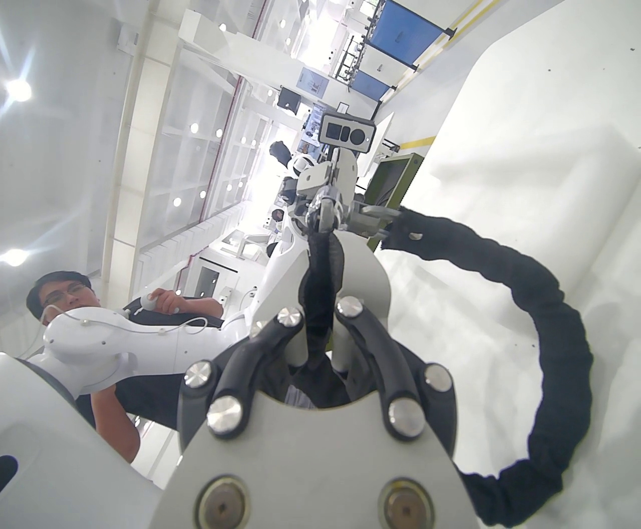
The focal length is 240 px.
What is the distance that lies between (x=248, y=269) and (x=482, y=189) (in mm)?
5916

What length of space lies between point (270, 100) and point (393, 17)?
3233 mm

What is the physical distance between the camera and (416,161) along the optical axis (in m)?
0.632

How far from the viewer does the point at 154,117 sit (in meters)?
3.206

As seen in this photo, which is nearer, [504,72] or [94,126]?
[504,72]

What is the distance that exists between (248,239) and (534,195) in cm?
596.3

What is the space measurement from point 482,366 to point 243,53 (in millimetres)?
5109

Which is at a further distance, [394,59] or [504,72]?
[394,59]

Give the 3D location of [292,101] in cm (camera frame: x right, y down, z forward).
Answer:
(-53.0, -314.6, 486.2)

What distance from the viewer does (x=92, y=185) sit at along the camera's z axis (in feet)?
10.412

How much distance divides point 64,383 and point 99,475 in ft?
0.561

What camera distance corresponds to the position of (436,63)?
348.2 cm

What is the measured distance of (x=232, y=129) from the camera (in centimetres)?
548.6

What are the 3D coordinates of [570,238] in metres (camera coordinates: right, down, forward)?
(0.179, -0.011, 0.159)

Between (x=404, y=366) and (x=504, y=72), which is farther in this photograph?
(x=504, y=72)

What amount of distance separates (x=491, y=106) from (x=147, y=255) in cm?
542.6

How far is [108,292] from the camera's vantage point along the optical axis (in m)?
3.877

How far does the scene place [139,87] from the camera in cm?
306.5

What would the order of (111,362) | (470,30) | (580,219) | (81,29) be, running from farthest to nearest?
(470,30) → (81,29) → (111,362) → (580,219)

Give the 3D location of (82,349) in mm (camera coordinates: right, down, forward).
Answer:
(-384, 156, 367)

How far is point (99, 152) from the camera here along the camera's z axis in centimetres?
307.0

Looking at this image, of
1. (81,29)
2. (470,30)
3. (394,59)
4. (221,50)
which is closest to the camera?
(81,29)

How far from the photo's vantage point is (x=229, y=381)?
6.6 cm
